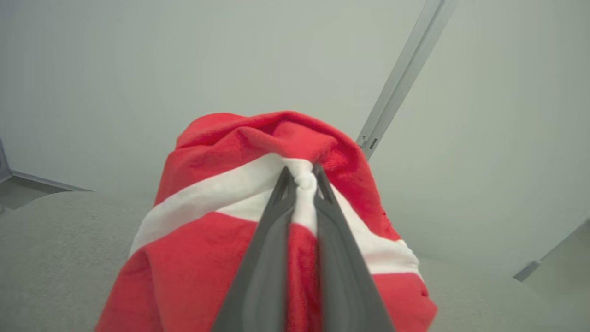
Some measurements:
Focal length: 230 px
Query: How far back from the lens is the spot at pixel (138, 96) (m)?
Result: approximately 0.566 metres
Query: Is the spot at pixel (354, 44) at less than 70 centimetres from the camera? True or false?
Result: true
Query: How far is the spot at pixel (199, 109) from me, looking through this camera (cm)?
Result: approximately 58.2 centimetres
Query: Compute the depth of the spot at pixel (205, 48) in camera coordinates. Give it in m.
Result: approximately 0.515 metres
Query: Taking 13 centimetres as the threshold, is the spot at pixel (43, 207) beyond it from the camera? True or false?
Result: true
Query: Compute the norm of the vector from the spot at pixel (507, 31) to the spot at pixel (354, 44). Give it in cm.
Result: approximately 36.2 centimetres
